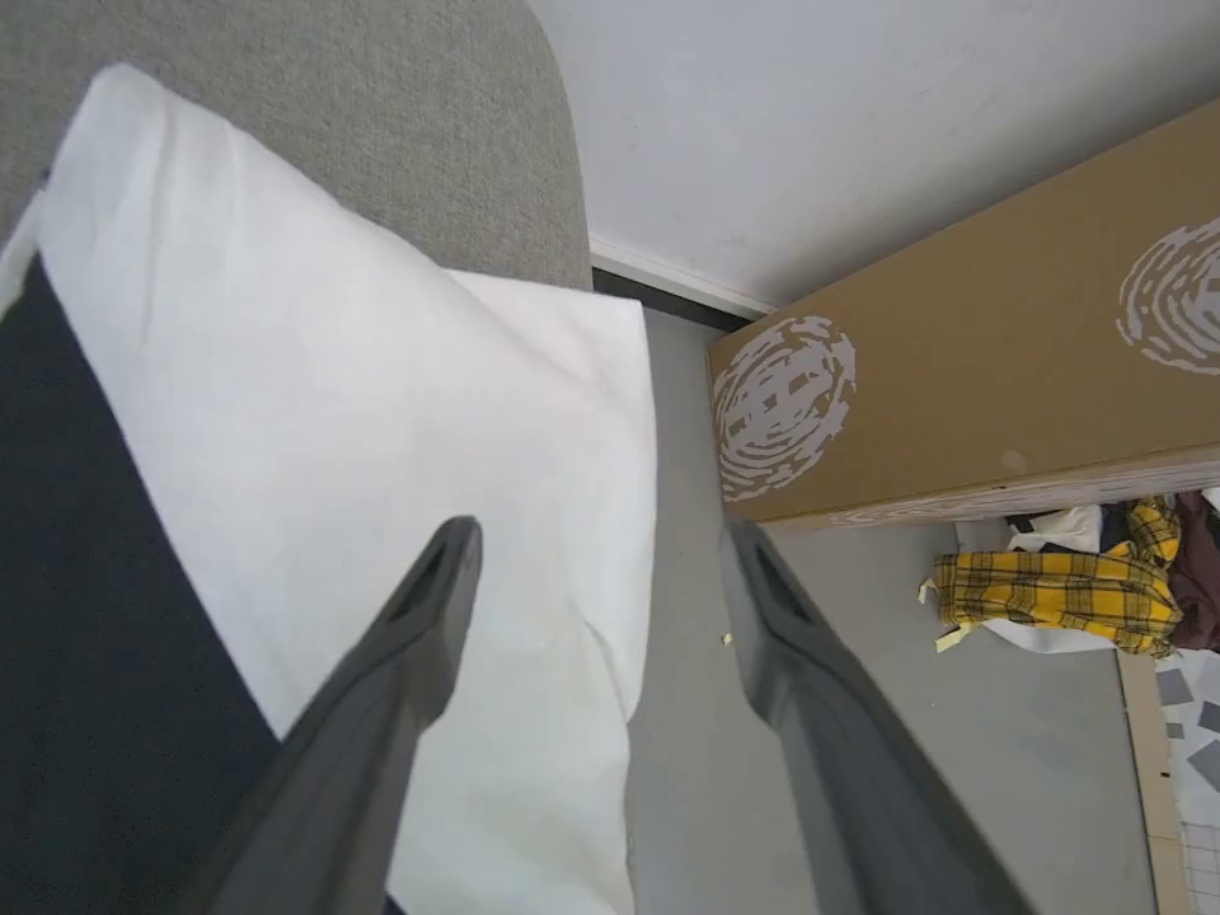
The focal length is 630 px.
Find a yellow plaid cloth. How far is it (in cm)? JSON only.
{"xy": [1089, 592], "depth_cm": 86.5}
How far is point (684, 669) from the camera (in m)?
0.687
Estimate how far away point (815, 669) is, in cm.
8.0
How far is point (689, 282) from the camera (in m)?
0.748
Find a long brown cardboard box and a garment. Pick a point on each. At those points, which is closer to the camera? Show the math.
Long brown cardboard box: pixel (1140, 338), depth ≈ 46.2 cm
Garment: pixel (1213, 627), depth ≈ 86.3 cm
Depths: 46.2 < 86.3
Closer: long brown cardboard box
